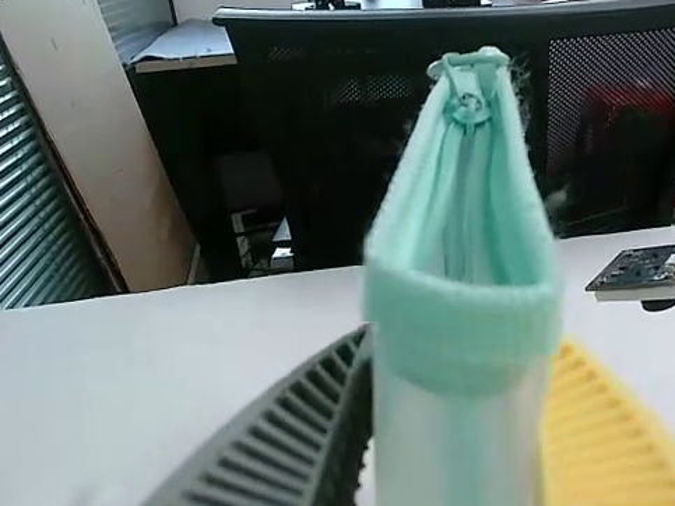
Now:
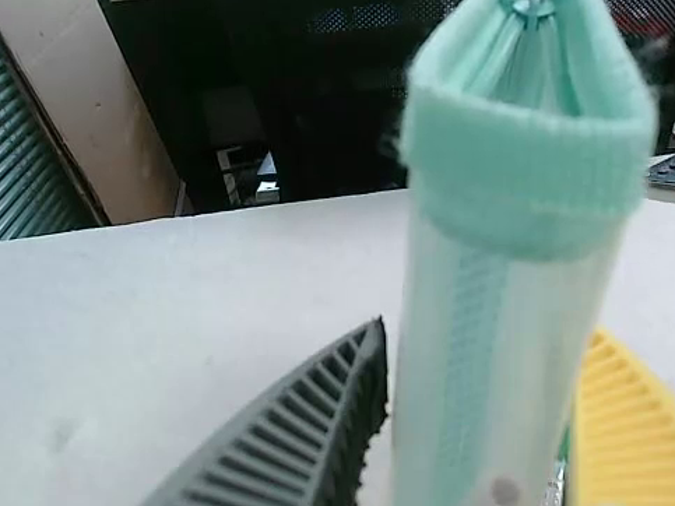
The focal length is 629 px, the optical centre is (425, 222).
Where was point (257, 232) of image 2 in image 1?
[274, 299]
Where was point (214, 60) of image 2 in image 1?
[232, 127]
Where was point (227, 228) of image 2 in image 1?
[245, 295]
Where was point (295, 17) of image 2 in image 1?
[315, 95]
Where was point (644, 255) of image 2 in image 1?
[650, 326]
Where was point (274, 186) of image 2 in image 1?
[289, 252]
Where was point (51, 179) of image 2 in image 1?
[71, 243]
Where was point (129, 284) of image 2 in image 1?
[150, 350]
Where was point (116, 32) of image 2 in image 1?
[141, 101]
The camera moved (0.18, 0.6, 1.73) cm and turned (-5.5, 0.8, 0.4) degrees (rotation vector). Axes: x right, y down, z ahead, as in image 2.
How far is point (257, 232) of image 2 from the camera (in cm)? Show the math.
Match in image 1: (274, 299)
Lens distortion: small
With the camera's turn undone = (274, 299) rotated by (5.5, -0.8, -0.4) degrees = (266, 239)
Disparity in x = 266 - 257 = 9 px, too small to triangulate
Depth ~ 44.5 cm
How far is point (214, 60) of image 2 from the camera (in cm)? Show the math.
Match in image 1: (232, 127)
Lens distortion: small
With the camera's turn undone = (232, 127) rotated by (5.5, -0.8, -0.4) degrees = (218, 65)
Disparity in y = 65 - 60 = 5 px, too small to triangulate
Depth ~ 144.6 cm
